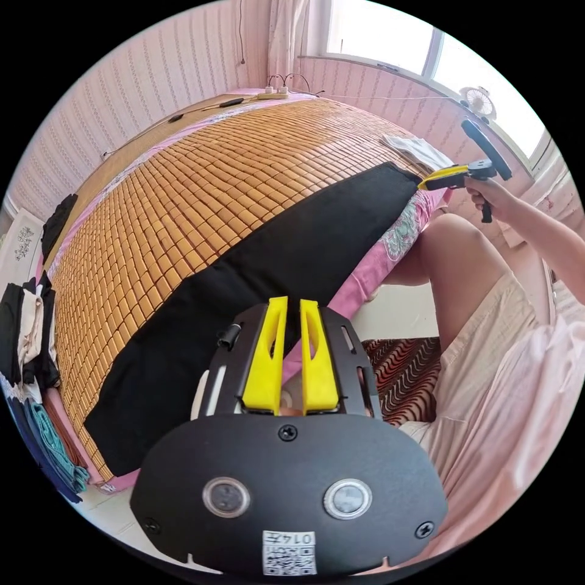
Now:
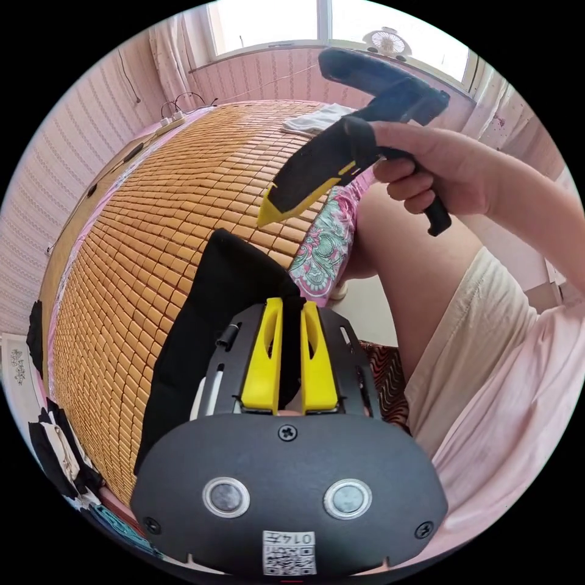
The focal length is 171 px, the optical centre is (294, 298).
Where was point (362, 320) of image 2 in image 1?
[384, 326]
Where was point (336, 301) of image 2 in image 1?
[367, 301]
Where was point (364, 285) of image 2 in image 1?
[394, 297]
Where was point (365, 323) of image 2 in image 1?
[386, 329]
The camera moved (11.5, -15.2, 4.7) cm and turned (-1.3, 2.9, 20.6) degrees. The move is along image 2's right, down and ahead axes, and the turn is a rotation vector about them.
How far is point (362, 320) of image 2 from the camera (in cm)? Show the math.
In image 1: (384, 326)
Lens distortion: too large to triangulate
Estimated depth ≈ 80.8 cm
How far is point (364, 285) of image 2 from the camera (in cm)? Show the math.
In image 1: (394, 297)
Lens distortion: too large to triangulate
Estimated depth ≈ 86.0 cm
